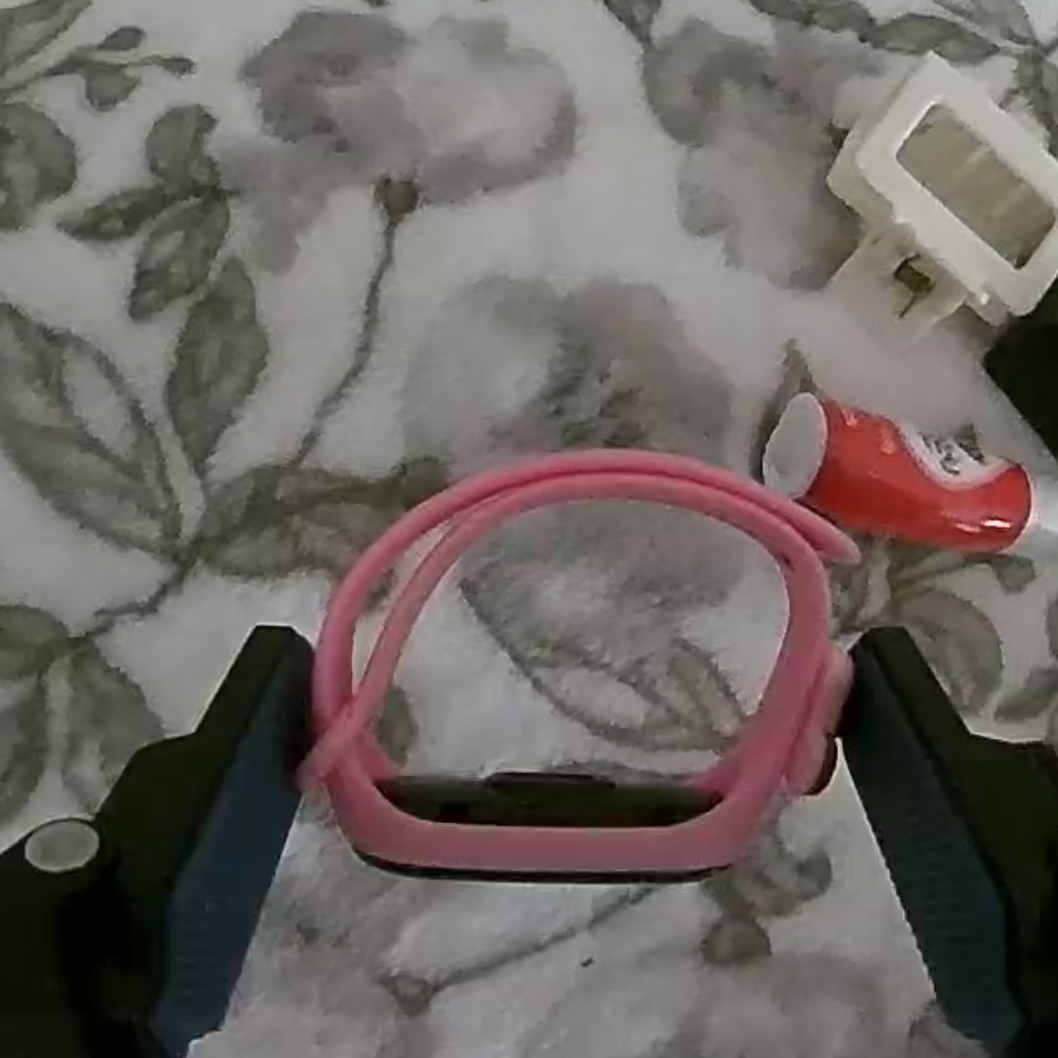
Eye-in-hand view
(1) Getting the pink watch to the red tube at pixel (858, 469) means moving it which way on screen, right or left?
Solution: Right.
(2) Is the pink watch less broad than 10 centimeters?
Solution: Yep.
(3) Does moving the pink watch to where the red tube is mean moving it farther from the camera or closer to the camera?
Solution: Farther.
(4) Direction in the image for moving the red tube to the pink watch? Answer up or down.
Solution: Down.
